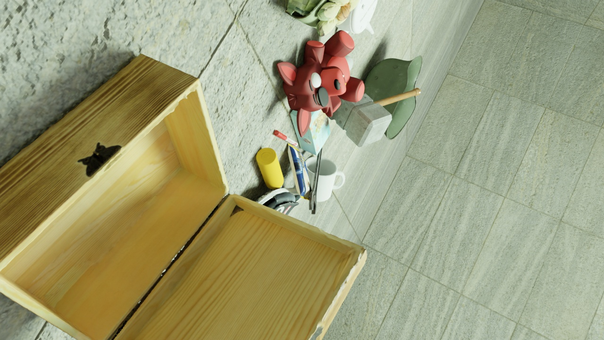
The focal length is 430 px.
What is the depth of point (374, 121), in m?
1.084
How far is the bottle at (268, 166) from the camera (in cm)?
95.0
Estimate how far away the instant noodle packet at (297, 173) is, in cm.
104.3
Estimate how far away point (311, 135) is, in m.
1.004
